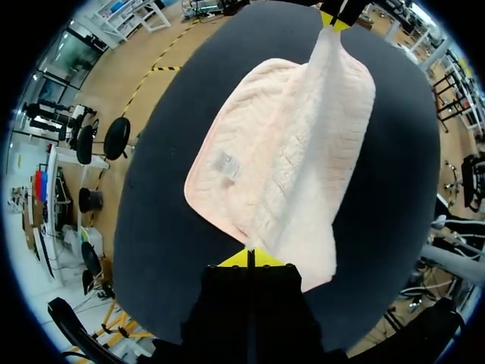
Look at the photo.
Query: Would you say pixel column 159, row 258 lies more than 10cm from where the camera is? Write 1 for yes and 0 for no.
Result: 1
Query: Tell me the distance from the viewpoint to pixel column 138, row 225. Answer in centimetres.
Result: 25.3cm
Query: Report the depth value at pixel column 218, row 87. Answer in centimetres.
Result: 24.6cm
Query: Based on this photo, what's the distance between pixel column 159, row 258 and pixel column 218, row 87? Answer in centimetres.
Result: 33.1cm
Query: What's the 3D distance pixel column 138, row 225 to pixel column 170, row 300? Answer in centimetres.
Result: 16.7cm
